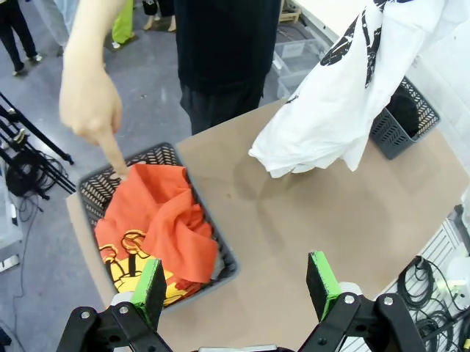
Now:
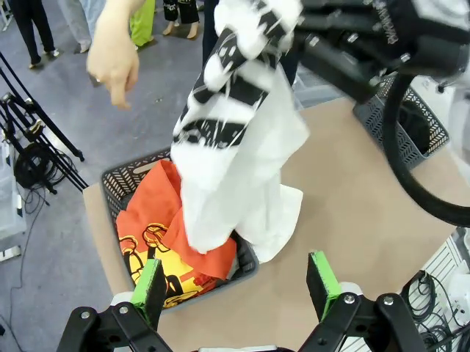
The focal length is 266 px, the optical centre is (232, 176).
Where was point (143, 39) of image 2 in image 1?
[124, 36]
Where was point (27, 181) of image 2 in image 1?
[19, 189]
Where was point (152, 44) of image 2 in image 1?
[133, 40]
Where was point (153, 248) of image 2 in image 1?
[134, 255]
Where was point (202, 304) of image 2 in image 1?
[190, 306]
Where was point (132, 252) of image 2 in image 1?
[113, 261]
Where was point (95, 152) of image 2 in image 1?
[84, 154]
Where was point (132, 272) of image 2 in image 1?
[115, 280]
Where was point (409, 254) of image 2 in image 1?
[402, 242]
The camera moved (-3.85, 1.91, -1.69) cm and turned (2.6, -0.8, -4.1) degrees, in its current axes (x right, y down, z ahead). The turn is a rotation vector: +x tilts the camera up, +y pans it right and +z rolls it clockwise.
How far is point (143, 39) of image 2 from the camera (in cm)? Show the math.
Same point in image 1: (124, 36)
Lens distortion: too large to triangulate
Depth by eye ≈ 207.1 cm
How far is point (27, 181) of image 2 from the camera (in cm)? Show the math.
Same point in image 1: (19, 189)
Lens distortion: too large to triangulate
Depth by eye ≈ 143.3 cm
